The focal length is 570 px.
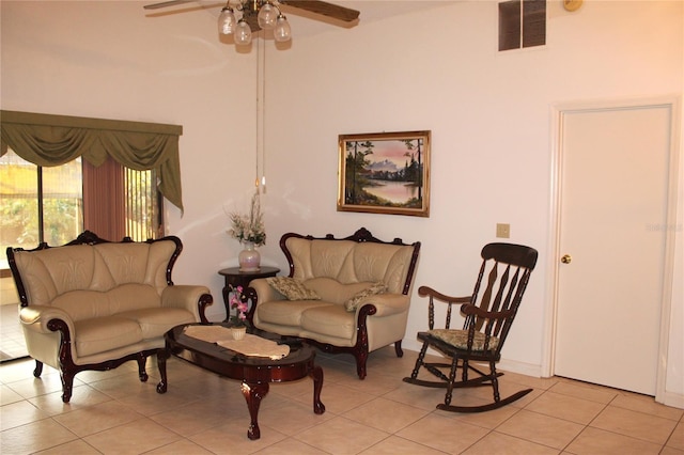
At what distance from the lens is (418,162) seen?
536cm

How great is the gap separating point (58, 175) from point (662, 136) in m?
5.02

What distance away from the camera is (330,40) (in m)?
6.00

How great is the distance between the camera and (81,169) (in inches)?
210

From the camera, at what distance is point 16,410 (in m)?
3.85

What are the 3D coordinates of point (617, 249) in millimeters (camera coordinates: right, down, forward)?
(2104, 168, 4355)

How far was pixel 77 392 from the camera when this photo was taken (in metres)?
4.20

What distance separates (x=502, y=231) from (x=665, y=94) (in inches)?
62.0

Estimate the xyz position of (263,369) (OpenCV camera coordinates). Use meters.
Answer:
(-0.48, 0.87, 3.50)

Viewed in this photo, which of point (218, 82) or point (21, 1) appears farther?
point (218, 82)

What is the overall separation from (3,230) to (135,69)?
1908mm

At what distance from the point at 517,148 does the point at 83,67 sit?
3.92 meters

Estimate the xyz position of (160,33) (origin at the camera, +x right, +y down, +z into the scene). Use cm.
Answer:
(-182, -195, 572)

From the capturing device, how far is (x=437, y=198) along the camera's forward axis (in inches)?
207

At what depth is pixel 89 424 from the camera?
12.0ft

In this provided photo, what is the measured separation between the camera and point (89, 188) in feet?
17.6

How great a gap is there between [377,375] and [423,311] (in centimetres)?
91

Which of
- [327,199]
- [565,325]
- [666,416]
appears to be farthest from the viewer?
[327,199]

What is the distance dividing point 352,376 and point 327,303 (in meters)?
0.77

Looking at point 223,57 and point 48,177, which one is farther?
point 223,57

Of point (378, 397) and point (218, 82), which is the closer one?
point (378, 397)

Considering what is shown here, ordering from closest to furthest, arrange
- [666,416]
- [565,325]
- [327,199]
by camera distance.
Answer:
1. [666,416]
2. [565,325]
3. [327,199]

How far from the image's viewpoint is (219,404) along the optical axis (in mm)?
4035
